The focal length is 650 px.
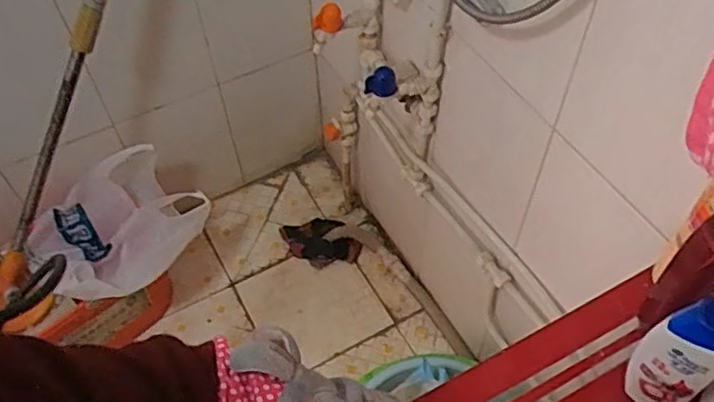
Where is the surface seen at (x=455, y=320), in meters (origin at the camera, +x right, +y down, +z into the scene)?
(0.210, 0.257, 1.385)

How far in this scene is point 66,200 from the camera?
1.245m

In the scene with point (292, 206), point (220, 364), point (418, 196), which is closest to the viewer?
point (220, 364)

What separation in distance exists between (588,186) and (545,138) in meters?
0.089

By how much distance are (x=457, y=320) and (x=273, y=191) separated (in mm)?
561

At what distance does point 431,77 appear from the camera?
99.9cm

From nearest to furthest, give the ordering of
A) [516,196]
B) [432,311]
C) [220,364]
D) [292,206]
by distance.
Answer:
[220,364], [516,196], [432,311], [292,206]

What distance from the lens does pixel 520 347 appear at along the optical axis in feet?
2.150

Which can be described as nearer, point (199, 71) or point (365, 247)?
point (199, 71)

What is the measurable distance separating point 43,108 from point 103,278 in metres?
0.331

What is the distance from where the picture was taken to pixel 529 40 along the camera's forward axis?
795mm

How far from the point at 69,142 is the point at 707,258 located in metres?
1.174

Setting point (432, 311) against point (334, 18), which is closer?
point (334, 18)

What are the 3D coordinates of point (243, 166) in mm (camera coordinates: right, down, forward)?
(-275, -83, 1563)

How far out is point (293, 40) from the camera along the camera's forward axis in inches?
51.76

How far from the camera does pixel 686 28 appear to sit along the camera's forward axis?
2.090 feet

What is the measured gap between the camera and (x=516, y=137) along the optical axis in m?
0.948

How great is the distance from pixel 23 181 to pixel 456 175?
0.809 meters

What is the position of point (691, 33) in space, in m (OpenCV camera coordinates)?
(0.329, -0.165, 0.638)

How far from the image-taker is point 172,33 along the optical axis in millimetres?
1253

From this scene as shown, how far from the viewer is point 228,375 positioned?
1.321 ft

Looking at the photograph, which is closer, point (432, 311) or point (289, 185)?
point (432, 311)

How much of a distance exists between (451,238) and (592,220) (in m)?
0.420
